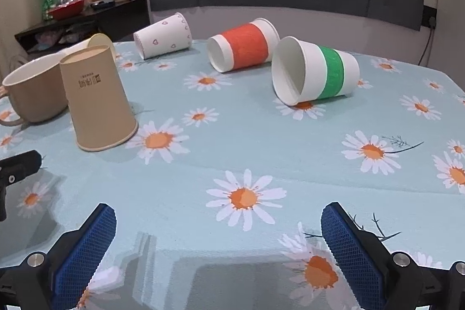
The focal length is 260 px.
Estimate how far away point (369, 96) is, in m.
0.290
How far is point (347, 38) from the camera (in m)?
0.859
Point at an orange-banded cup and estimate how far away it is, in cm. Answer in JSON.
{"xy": [247, 45], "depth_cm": 33.7}
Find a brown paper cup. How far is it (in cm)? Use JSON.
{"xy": [103, 121], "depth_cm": 21.9}
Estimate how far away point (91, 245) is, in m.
0.085
